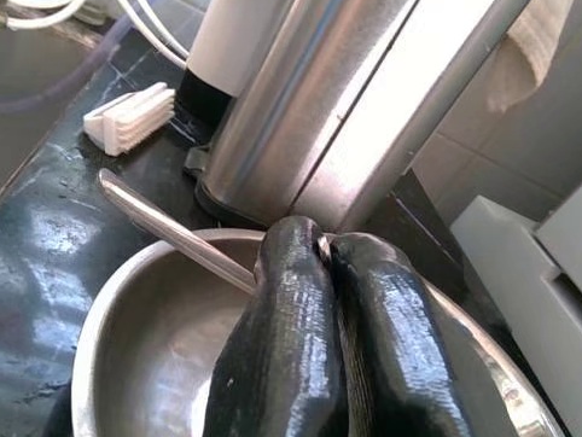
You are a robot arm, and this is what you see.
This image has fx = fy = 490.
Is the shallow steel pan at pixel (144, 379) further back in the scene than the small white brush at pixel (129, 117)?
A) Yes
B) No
B) No
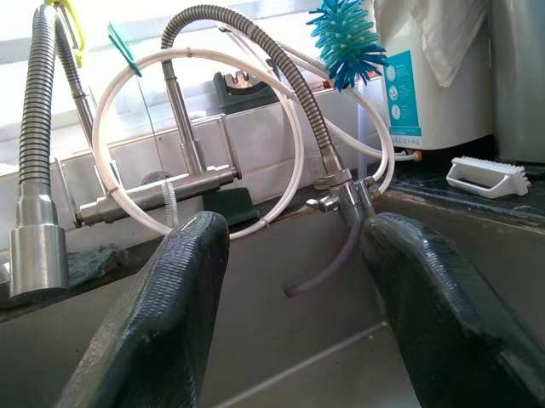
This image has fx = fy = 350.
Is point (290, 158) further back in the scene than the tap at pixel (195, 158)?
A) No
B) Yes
B) Yes
